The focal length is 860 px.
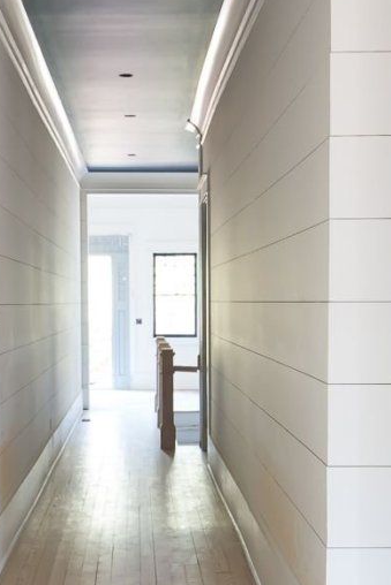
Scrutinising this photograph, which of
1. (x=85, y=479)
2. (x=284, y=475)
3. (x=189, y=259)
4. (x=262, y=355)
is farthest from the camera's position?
(x=189, y=259)

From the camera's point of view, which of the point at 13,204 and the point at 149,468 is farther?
the point at 149,468

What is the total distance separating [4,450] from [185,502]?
1.69 m

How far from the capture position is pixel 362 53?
254 cm

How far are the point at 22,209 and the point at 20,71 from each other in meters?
0.78

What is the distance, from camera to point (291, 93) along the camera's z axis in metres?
3.16

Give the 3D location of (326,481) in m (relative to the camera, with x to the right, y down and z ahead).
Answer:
(0.38, 0.56, 2.53)

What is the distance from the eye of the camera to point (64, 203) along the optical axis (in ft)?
26.1

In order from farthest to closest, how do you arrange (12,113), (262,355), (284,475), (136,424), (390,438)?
(136,424)
(12,113)
(262,355)
(284,475)
(390,438)

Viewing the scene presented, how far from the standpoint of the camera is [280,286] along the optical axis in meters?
3.38

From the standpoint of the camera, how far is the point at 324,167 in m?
2.58

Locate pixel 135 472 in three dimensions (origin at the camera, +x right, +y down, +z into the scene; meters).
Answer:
(-0.47, 1.40, 6.66)

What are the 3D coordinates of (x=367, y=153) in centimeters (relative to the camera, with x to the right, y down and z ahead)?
(50, -40, 253)

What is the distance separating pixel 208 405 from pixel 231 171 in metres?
2.67

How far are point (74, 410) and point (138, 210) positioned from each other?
464cm

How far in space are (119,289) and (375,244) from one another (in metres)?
10.8

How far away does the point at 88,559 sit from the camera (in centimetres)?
430

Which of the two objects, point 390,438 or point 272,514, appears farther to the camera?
point 272,514

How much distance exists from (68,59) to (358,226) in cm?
343

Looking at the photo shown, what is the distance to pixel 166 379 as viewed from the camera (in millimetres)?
7719

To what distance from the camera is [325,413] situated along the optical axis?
2.54 metres

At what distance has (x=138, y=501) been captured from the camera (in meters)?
5.64

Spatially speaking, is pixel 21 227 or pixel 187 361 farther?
pixel 187 361
